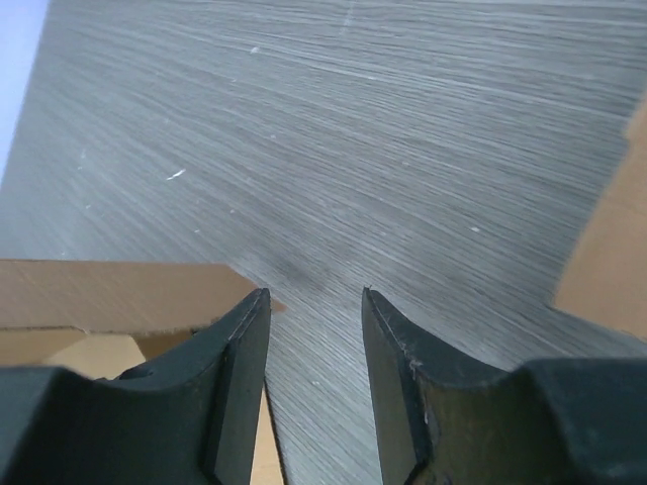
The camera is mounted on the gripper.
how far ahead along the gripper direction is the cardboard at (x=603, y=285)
1.0 cm
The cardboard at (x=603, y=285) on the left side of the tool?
no
